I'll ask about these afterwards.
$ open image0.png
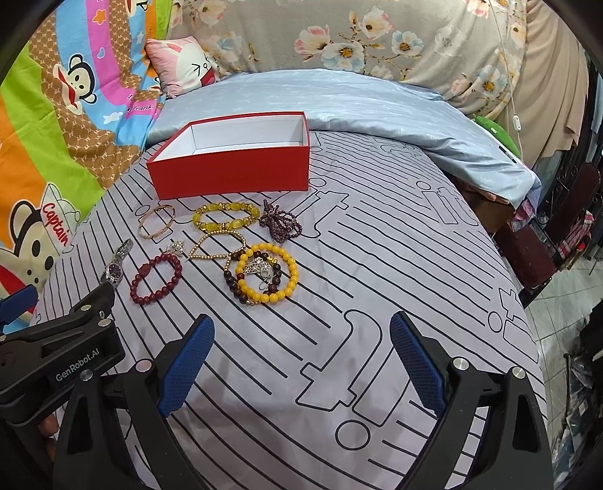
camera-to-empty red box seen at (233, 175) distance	28.2 cm
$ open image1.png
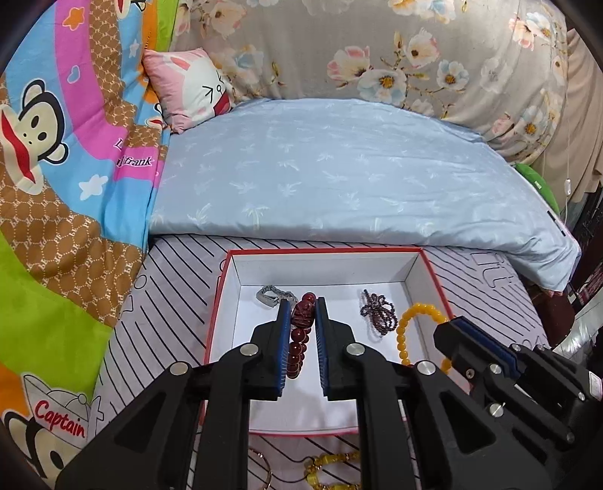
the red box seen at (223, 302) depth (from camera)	21.6 cm
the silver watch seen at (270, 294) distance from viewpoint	27.5 cm
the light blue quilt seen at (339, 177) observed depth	41.9 cm
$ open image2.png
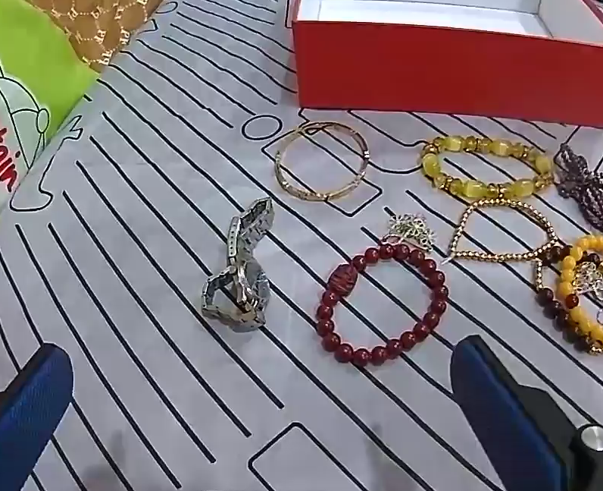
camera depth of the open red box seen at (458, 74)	26.5 cm
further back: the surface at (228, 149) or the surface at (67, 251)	The surface at (228, 149)
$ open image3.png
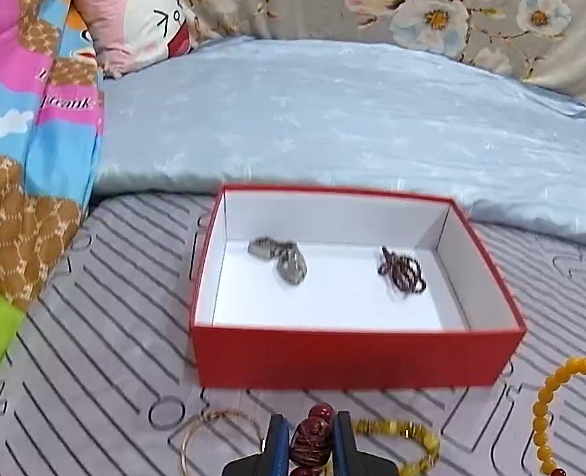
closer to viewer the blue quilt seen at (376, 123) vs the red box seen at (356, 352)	The red box
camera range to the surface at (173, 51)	96.2 cm
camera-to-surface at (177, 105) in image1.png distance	58.2 cm
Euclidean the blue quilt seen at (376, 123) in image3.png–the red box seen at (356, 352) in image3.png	47.6 cm
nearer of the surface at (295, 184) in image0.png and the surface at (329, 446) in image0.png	The surface at (329, 446) in image0.png
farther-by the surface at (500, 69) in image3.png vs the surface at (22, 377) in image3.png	83.5 cm
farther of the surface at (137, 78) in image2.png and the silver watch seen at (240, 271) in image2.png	The surface at (137, 78) in image2.png
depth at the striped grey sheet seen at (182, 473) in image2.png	17.4 cm
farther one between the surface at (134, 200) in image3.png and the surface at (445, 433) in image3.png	The surface at (134, 200) in image3.png
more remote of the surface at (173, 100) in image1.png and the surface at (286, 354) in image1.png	The surface at (173, 100) in image1.png
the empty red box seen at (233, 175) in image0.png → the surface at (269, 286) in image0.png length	16.1 cm
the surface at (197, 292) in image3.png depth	26.6 cm
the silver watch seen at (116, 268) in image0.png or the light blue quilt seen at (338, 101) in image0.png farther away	The light blue quilt
